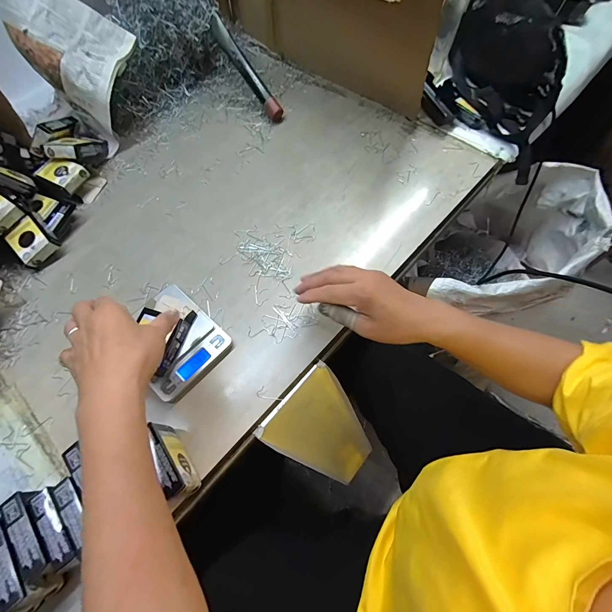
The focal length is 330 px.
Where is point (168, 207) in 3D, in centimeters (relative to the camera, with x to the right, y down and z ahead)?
(-22.3, -16.0, 52.7)

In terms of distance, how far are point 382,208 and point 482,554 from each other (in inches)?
17.09

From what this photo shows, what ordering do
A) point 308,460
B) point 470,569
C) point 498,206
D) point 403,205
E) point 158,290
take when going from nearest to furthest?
point 470,569 → point 308,460 → point 158,290 → point 403,205 → point 498,206

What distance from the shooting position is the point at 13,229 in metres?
0.479

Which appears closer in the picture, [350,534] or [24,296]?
[24,296]

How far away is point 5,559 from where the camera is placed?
27.9 cm

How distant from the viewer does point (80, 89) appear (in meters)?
0.527

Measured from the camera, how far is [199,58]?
655 mm

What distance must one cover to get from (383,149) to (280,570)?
0.673 meters

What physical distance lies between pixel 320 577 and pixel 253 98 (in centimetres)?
82.5

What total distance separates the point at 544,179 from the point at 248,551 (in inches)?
34.19

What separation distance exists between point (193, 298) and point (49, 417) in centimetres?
21.6

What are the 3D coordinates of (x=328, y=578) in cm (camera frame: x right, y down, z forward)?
(3.3, 38.7, 46.2)

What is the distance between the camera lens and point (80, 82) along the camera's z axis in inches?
20.51

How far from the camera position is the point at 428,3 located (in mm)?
401

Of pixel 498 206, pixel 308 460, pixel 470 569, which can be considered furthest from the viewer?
pixel 498 206

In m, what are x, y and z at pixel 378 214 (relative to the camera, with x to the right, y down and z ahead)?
(0.113, -0.143, 0.510)

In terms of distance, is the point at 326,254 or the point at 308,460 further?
the point at 326,254

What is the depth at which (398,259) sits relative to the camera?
46.5 centimetres

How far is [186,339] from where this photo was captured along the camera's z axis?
0.405 metres

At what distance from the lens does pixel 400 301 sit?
1.063 ft

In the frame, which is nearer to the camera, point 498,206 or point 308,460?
point 308,460

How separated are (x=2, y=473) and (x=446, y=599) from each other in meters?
0.460
